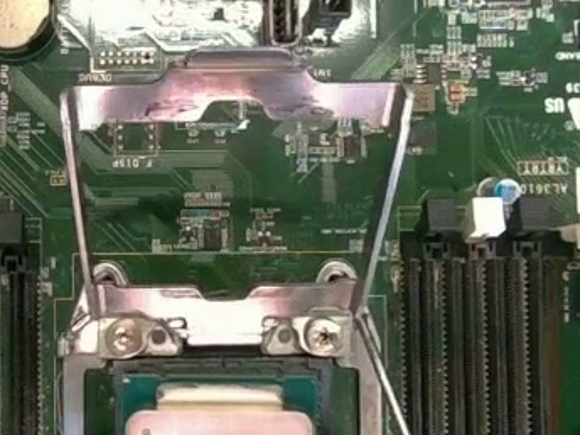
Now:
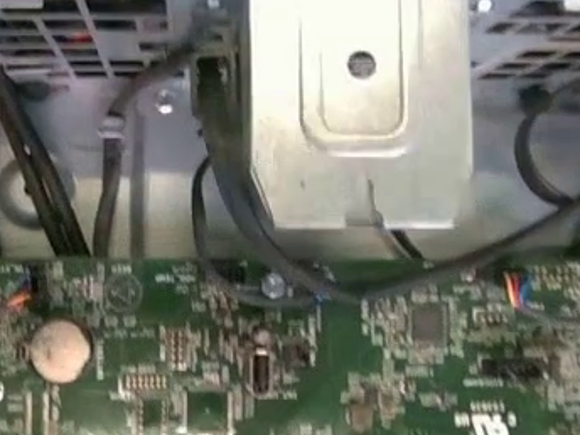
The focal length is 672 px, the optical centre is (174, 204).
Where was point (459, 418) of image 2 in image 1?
[551, 103]
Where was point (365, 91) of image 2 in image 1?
out of view
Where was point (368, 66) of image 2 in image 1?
out of view
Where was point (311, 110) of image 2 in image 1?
out of view
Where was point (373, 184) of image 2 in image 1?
out of view
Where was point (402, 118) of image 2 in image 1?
out of view
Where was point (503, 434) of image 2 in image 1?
out of view
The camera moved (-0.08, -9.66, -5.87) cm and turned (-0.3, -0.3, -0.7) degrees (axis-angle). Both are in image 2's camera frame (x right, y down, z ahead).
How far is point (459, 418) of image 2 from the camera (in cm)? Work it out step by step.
Match in image 1: (551, 103)
Lens distortion: small
With the camera's turn undone = (551, 103) rotated by (0.3, 0.3, 0.7) degrees = (557, 104)
Disparity in y = 104 - 418 = -314 px
Pixels from centre = 104 - 204 = -100 px
Depth = (focal length · move down - pixels from centre · move ahead) / disparity = (672 · (-9.66) - (-100) · (-5.87)) / (-314) = (-6491.52 - 587) / (-314) = -7078.52 / (-314) = 22.5 cm
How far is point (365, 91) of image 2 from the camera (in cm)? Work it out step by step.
Match in image 1: out of view, so can't triangulate
Depth by eye ≈ 14.5 cm
